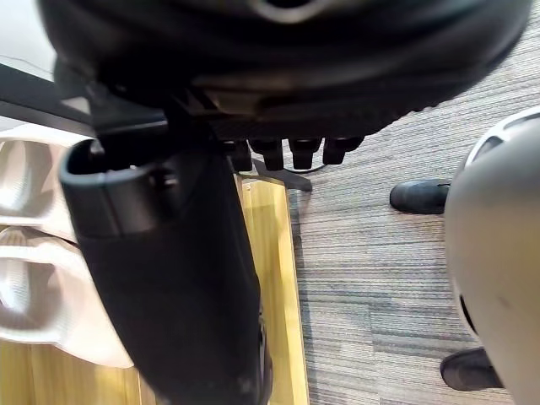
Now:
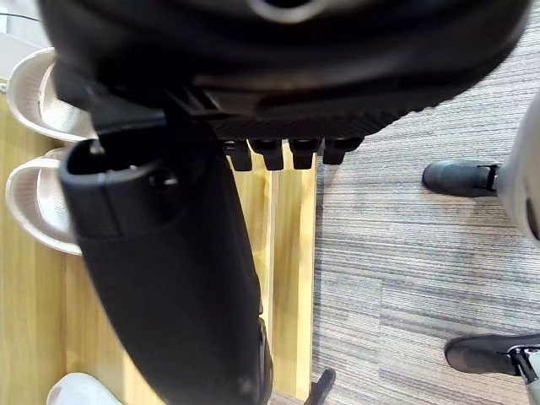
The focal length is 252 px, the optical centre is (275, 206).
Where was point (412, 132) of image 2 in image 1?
[373, 157]
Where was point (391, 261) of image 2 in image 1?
[374, 284]
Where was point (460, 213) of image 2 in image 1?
[431, 230]
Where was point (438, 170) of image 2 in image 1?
[403, 191]
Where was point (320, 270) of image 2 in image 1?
[306, 301]
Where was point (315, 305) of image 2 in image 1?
[307, 338]
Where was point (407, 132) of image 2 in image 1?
[368, 159]
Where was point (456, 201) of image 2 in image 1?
[425, 219]
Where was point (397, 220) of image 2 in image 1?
[373, 243]
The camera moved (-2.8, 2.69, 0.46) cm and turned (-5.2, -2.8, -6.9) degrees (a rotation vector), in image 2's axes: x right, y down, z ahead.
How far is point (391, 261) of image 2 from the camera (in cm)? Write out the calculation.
Same point in image 1: (374, 284)
Lens distortion: small
Corrected for the turn = (374, 284) rotated by (5.2, 2.8, 6.9) degrees = (377, 273)
Shift in x = 377 − 391 = -14 px
Pixels from centre = 377 − 275 = 102 px
Depth = (focal length × move right − pixels from centre × move ahead) / shift = (252 × (-2.8) − 102 × 0.46) / (-14) = (-705.6 − 46.92) / (-14) = -752.52 / (-14) = 53.8 cm
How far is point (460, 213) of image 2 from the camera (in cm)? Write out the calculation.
Same point in image 1: (431, 230)
Lens distortion: small
Corrected for the turn = (431, 230) rotated by (5.2, 2.8, 6.9) degrees = (444, 227)
Shift in x = 444 − 460 = -16 px
Pixels from centre = 444 − 275 = 169 px
Depth = (focal length × move right − pixels from centre × move ahead) / shift = (252 × (-2.8) − 169 × 0.46) / (-16) = (-705.6 − 77.74) / (-16) = -783.34 / (-16) = 49.0 cm
